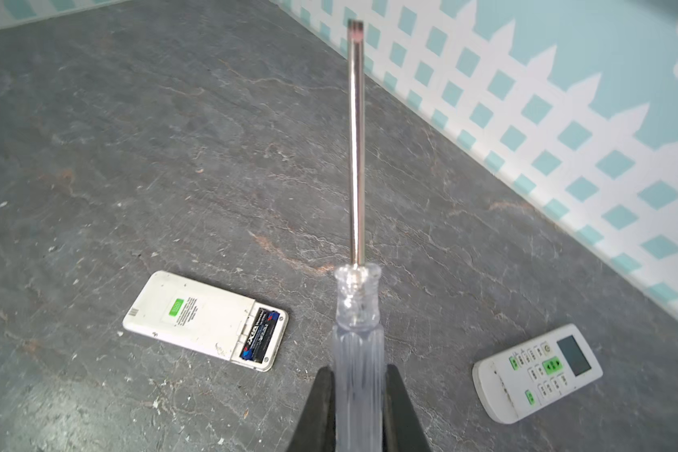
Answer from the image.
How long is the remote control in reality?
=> 0.140 metres
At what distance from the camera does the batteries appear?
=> 0.263 metres
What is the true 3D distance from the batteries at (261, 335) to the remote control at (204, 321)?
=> 0.054 metres
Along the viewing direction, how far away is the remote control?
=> 0.257 metres
